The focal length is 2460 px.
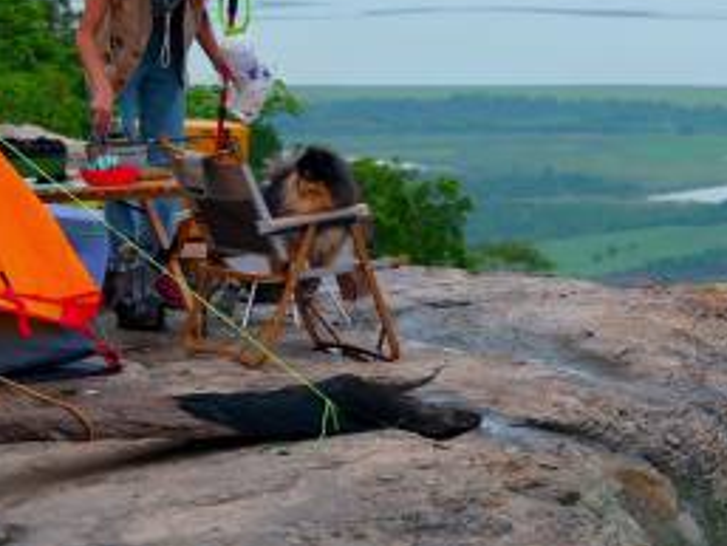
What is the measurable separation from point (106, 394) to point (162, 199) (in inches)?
86.4

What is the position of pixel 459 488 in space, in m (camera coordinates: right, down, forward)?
(0.41, 0.91, 10.50)

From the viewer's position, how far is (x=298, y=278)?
40.7ft

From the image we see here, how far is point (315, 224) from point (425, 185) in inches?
1409

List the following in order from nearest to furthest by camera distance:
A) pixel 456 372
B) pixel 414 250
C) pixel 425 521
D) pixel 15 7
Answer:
pixel 425 521, pixel 456 372, pixel 414 250, pixel 15 7

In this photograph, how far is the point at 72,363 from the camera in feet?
40.6

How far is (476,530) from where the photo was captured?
10104mm

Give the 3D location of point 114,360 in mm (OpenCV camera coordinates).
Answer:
(-1260, 443, 12447)

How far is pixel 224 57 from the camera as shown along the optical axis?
14.0 metres

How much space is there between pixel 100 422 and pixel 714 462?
3482 mm

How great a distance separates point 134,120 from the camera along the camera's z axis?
14086mm

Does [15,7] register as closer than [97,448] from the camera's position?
No

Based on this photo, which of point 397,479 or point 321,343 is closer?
point 397,479

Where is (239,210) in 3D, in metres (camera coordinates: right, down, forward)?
(-0.64, -0.32, 12.54)

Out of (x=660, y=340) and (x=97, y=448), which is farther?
(x=660, y=340)

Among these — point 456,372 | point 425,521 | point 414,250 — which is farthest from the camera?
point 414,250

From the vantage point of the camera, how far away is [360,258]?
41.5 feet

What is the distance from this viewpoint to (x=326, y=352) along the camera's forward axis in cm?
1302

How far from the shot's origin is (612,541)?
414 inches

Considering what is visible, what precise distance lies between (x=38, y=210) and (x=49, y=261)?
0.33 meters

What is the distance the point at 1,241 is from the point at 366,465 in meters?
2.60

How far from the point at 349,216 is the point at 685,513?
2247mm

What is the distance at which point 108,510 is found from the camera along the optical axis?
1019cm
